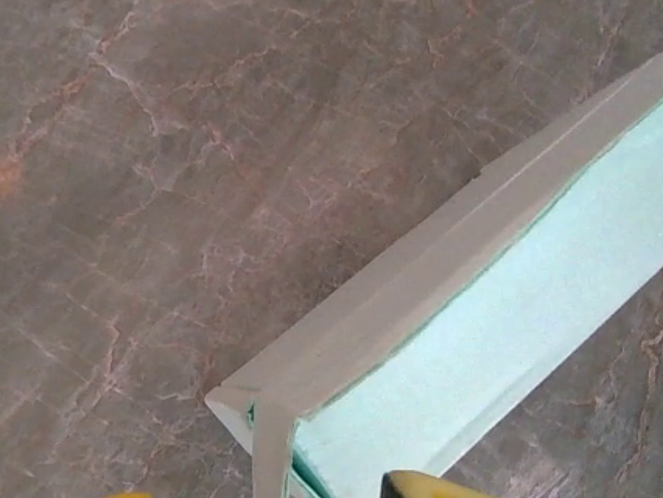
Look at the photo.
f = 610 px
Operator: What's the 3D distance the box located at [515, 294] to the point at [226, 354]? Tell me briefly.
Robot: roughly 11.9 centimeters
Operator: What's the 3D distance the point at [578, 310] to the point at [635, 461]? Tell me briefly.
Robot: roughly 14.0 centimeters
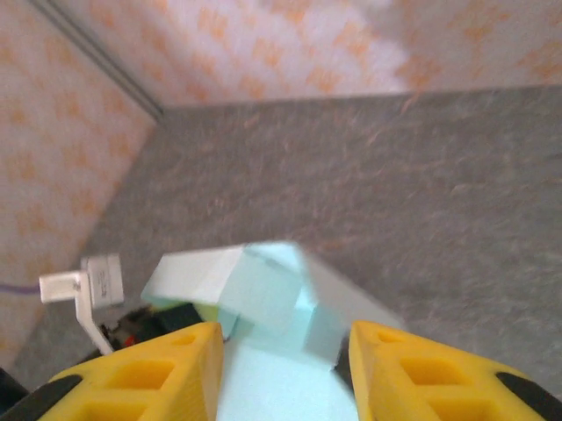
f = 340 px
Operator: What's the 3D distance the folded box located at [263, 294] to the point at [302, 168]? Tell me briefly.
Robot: roughly 32.5 centimeters
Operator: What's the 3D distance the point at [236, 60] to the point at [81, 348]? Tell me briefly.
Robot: roughly 52.6 centimeters
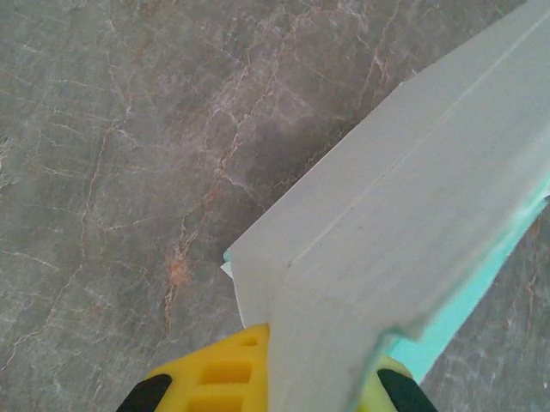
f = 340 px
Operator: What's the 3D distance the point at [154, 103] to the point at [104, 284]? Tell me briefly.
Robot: roughly 10.4 centimeters
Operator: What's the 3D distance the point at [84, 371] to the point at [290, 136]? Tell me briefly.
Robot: roughly 17.7 centimeters
